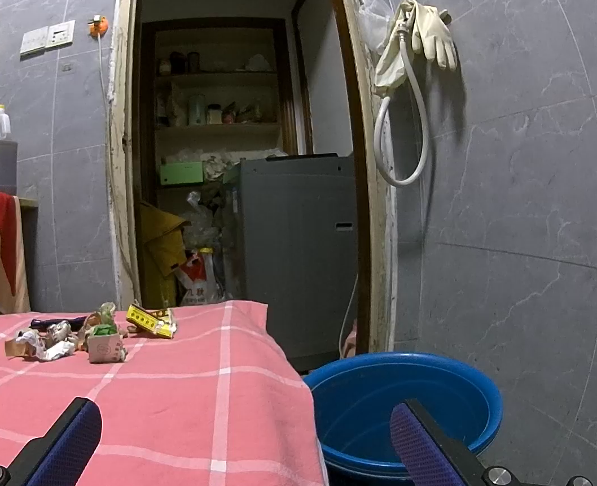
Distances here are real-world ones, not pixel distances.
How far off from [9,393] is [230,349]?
0.214 meters

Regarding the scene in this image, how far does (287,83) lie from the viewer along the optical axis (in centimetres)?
210.6

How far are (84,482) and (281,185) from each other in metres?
1.185

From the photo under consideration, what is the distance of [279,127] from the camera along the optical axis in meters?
2.165

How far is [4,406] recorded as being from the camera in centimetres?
17.7

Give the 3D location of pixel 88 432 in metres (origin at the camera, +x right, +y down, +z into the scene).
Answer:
(-0.064, 0.057, 0.080)

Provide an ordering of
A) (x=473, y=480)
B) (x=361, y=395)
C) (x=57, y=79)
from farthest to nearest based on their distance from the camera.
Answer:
(x=57, y=79)
(x=361, y=395)
(x=473, y=480)

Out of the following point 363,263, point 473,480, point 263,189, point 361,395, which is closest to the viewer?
point 473,480

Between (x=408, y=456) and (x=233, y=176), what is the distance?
1.303 m

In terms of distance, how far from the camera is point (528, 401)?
564 mm

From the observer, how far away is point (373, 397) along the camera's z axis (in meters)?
0.496

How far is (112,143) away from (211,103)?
1.457 m

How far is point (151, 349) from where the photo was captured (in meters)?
0.342

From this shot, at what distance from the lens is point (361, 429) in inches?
19.46

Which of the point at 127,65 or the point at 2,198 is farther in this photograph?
the point at 127,65

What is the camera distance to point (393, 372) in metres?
0.494

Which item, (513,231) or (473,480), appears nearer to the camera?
(473,480)

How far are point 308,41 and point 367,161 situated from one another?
128.8 cm

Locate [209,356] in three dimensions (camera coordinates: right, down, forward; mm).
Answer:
(-82, 105, 303)

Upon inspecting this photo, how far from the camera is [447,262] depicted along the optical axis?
2.900ft

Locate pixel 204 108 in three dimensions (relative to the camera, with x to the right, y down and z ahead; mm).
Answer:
(-563, -876, 2053)

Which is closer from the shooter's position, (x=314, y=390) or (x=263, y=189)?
(x=314, y=390)

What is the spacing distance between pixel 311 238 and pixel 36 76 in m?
1.083
